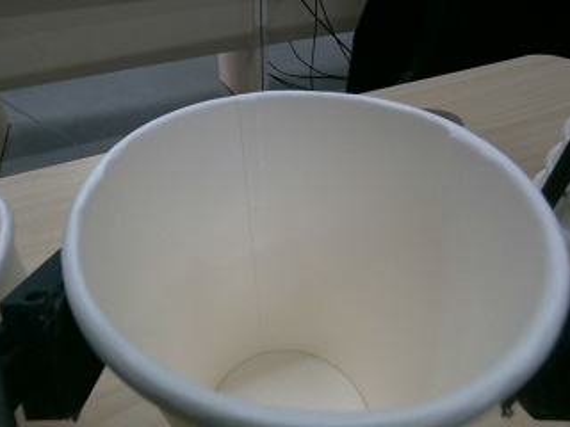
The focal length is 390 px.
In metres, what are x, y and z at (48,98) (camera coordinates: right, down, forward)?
(-1.238, -0.604, 1.914)

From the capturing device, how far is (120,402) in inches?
6.29

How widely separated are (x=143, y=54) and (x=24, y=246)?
4.457 feet

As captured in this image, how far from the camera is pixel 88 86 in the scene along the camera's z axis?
2.03m

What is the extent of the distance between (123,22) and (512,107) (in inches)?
52.33

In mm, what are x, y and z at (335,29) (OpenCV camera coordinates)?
(208, -770, 1637)

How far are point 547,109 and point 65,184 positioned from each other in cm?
43.2

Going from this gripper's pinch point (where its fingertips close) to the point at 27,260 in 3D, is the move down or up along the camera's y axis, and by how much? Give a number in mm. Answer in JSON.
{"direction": "down", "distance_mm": 21}

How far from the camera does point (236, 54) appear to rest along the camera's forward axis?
1711 mm

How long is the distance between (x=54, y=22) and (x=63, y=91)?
0.87 metres

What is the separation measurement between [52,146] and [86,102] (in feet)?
1.25

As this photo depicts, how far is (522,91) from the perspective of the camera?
0.41 metres

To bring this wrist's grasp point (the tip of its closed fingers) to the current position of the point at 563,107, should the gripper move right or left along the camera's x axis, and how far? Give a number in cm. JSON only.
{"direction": "right", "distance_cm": 26.0}

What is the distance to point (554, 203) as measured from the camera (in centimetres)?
15.1

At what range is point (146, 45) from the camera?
1373 millimetres

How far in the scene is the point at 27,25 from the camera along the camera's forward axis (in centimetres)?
120.0

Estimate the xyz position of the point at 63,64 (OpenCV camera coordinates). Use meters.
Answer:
(-0.794, -0.533, 1.311)

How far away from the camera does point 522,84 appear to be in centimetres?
42.6

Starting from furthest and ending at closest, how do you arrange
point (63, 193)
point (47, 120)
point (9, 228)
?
point (47, 120) → point (63, 193) → point (9, 228)

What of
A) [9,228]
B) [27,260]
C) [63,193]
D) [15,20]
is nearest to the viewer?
[9,228]

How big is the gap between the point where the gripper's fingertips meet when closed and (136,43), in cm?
149.3

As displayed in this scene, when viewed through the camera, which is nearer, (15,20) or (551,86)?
(551,86)

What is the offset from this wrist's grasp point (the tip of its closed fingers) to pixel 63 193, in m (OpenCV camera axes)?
(-0.165, -0.023, 0.161)

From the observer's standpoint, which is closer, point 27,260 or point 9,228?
point 9,228

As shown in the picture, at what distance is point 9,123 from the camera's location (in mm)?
1756

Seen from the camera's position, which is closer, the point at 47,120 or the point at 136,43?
the point at 136,43

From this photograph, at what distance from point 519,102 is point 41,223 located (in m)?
0.43
